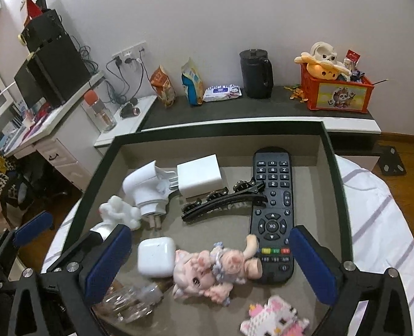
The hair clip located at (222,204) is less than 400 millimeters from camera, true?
yes

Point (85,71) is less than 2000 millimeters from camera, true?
yes

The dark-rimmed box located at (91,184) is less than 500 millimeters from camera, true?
yes

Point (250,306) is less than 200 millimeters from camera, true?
yes

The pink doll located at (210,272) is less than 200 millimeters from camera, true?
yes

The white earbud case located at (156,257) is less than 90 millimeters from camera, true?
no

